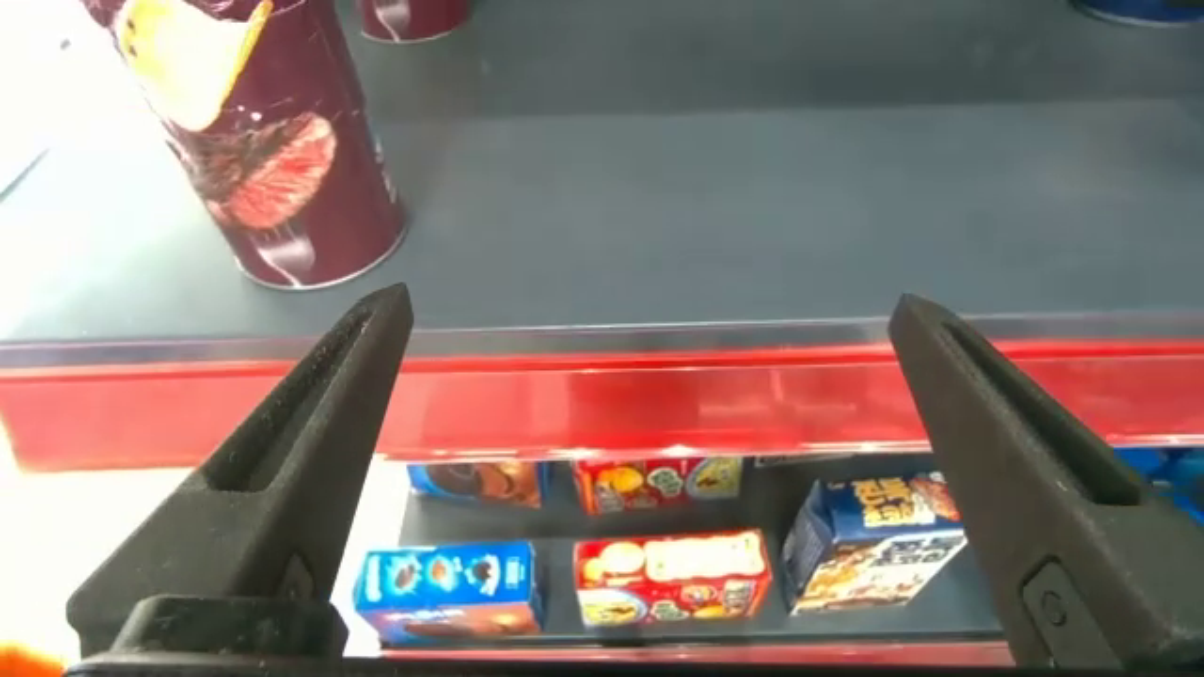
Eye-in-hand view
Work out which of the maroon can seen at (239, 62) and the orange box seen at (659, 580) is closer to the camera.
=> the maroon can
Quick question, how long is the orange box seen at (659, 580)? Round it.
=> 15 centimeters
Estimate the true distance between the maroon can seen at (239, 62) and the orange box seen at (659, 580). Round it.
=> 43 centimeters
